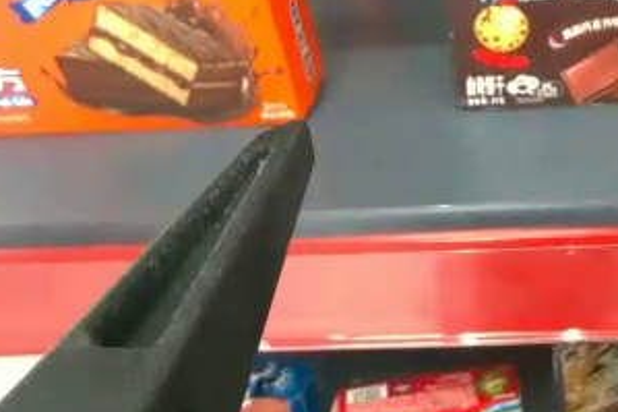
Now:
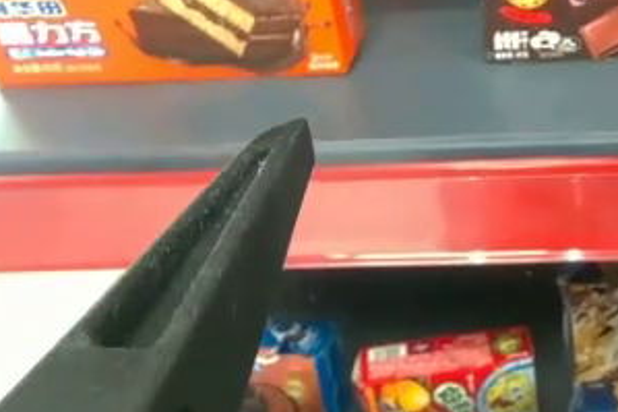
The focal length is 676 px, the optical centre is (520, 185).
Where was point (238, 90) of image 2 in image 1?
[184, 141]
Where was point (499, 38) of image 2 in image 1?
[471, 83]
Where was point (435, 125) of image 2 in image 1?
[397, 187]
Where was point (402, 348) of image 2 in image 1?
[382, 390]
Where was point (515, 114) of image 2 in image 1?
[488, 174]
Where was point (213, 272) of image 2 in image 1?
on the gripper
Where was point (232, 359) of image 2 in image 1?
on the gripper
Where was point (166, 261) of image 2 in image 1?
on the gripper
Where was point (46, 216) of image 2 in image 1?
out of view
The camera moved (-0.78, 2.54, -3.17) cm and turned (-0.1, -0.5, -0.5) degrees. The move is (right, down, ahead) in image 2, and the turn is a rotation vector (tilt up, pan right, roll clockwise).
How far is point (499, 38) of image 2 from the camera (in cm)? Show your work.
Match in image 1: (471, 83)
Lens distortion: small
Corrected for the turn = (471, 83) rotated by (0.1, 0.5, 0.5) degrees = (478, 81)
Disparity in y = 81 - 38 = 43 px
Pixels from centre = 81 - 185 = -104 px
Depth = (focal length * move down - pixels from centre * move ahead) / disparity = (676 * 2.54 - (-104) * (-3.17)) / 43 = (1717.04 - 329.68) / 43 = 1387.36 / 43 = 32.3 cm
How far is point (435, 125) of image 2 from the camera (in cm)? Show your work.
Match in image 1: (397, 187)
Lens distortion: small
Corrected for the turn = (397, 187) rotated by (0.1, 0.5, 0.5) degrees = (403, 185)
Disparity in y = 185 - 125 = 60 px
Pixels from centre = 185 - 185 = 0 px
Depth = (focal length * move down - pixels from centre * move ahead) / disparity = (676 * 2.54 - 0 * (-3.17)) / 60 = (1717.04 - 0) / 60 = 1717.04 / 60 = 28.6 cm
